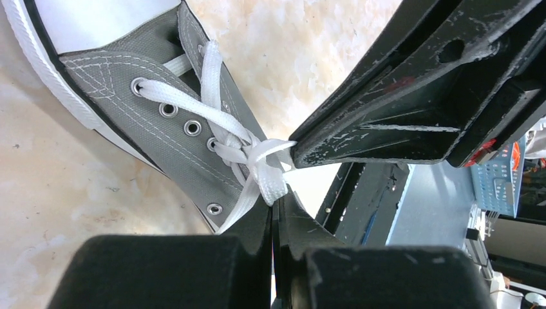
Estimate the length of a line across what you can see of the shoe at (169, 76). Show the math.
Real span ≈ 7.8 cm
Endpoints: (98, 132), (215, 41)
Span in pixels = √((215 - 98)² + (132 - 41)²) = 148 px
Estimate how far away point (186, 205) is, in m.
0.20
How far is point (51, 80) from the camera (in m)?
0.13
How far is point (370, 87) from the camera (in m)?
0.12
